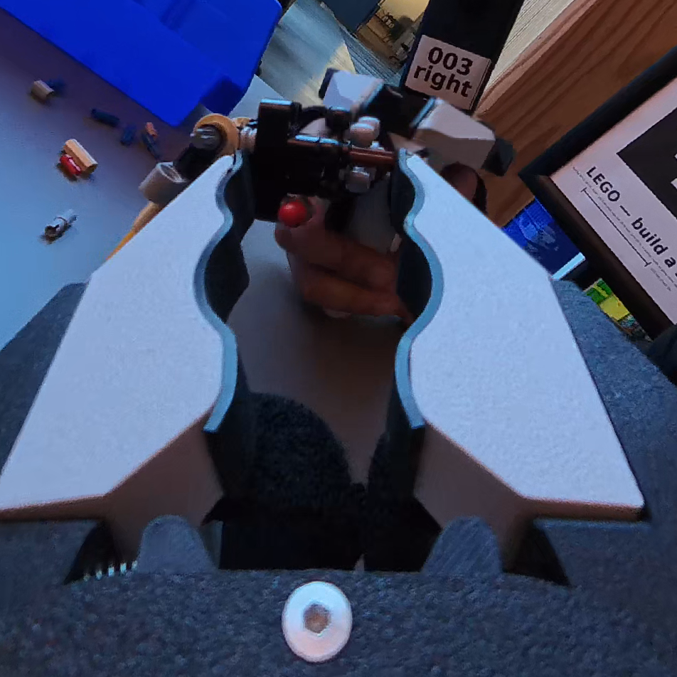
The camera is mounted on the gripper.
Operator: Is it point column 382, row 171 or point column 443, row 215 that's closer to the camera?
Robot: point column 443, row 215
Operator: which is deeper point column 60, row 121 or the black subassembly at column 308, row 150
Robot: point column 60, row 121
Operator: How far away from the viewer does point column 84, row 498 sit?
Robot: ~67 millimetres
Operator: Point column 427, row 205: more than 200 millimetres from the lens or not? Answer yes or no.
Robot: no
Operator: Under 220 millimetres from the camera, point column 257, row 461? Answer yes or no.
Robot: yes
